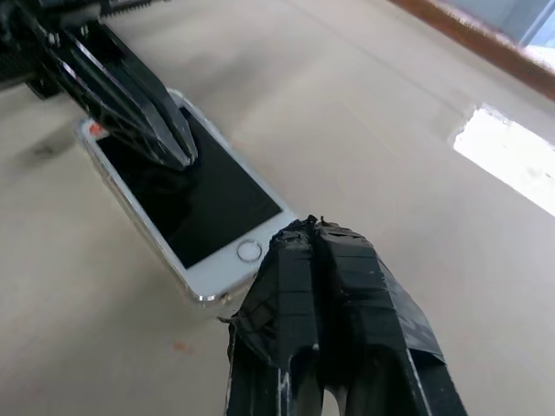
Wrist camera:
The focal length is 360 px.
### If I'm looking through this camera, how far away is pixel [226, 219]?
15.2cm

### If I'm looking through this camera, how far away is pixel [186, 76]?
21.2cm

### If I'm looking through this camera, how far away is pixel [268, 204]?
15.9cm

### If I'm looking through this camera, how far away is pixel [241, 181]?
16.4cm

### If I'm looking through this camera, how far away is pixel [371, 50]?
26.8cm

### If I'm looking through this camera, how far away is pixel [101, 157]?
16.1cm

